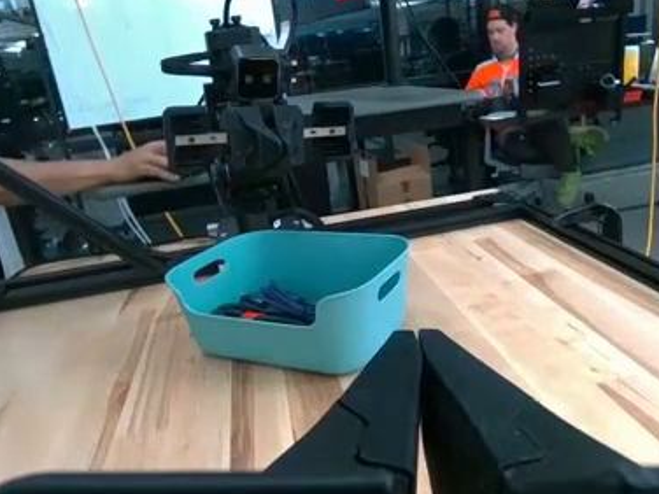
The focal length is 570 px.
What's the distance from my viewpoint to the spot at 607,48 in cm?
229.3 cm
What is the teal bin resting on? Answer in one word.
Table
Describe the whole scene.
A light wooden work surface with a dark frame along its edges holds a plastic container with some dark cables inside. Behind it stands a black mechanical device, and an arm reaches in from the left. In the background, a person in an orange top and a cap is near a monitor in what looks like a workshop.
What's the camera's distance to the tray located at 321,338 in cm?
44.8 cm
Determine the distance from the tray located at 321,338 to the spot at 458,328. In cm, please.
14.1 cm
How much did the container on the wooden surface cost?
Can't tell from the photo.
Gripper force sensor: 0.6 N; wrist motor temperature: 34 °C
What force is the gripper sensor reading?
The gripper force sensor reads 0.6 N.
